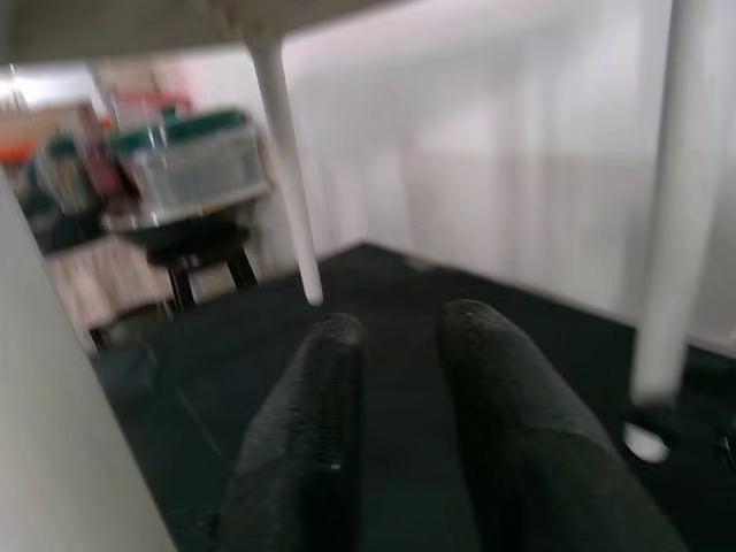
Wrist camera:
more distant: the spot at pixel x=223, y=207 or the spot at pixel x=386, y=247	The spot at pixel x=223, y=207
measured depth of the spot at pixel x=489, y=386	6.9 cm
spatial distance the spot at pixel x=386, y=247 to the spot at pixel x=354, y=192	13.2 cm
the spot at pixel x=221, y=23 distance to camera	44.5 cm
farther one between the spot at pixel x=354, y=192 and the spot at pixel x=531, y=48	The spot at pixel x=354, y=192
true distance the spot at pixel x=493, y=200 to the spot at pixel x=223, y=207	66.3 cm
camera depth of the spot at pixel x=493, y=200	69.5 cm
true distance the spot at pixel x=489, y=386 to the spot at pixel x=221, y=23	48.1 cm
